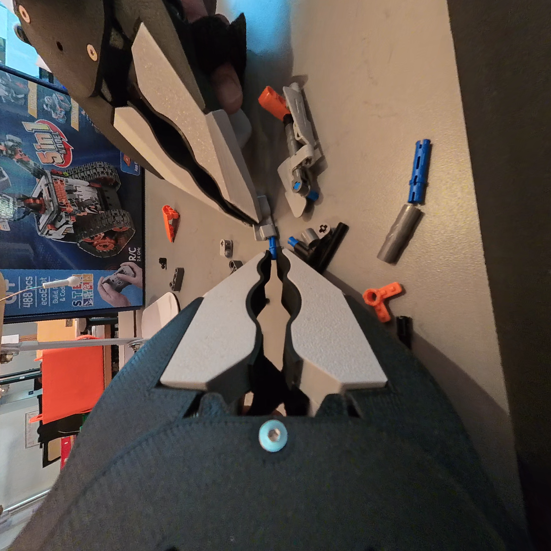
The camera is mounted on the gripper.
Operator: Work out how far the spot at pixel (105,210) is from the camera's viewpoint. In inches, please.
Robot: 13.9 in.
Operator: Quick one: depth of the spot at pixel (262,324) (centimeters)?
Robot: 16.7 cm.
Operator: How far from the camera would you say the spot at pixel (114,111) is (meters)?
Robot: 0.134 m.
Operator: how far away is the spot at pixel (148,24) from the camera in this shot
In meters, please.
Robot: 0.098 m.
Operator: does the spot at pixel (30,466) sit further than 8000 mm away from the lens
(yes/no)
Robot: No.
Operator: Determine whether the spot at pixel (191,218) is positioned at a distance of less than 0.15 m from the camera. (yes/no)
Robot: No.
